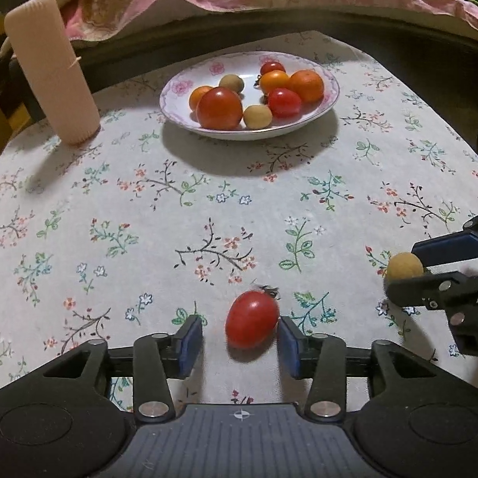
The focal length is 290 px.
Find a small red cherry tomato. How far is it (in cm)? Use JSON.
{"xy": [252, 319], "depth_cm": 14.9}
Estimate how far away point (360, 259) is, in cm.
18.8
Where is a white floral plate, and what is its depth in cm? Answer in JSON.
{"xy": [327, 97], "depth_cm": 24.3}
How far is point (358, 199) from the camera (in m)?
0.213
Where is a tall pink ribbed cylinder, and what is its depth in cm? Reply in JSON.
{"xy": [50, 70], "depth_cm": 20.0}
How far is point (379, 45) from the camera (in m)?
0.339
